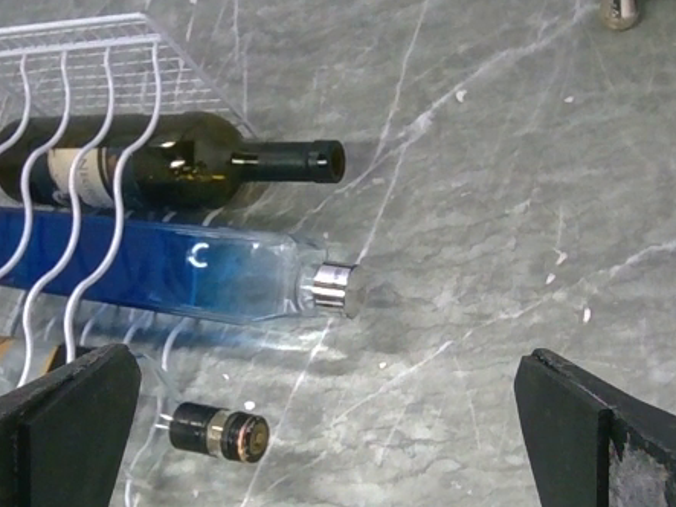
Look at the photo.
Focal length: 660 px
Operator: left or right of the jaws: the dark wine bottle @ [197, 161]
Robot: Left.
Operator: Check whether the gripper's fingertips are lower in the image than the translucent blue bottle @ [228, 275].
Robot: Yes.
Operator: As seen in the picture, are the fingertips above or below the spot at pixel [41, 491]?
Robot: Above.
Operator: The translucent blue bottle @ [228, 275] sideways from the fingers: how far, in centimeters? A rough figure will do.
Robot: 7 cm left.
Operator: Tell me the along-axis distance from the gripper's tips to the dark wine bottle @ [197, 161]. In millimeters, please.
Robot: 283 mm.
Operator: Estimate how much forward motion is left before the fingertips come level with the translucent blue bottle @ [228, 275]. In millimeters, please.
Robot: 188 mm.
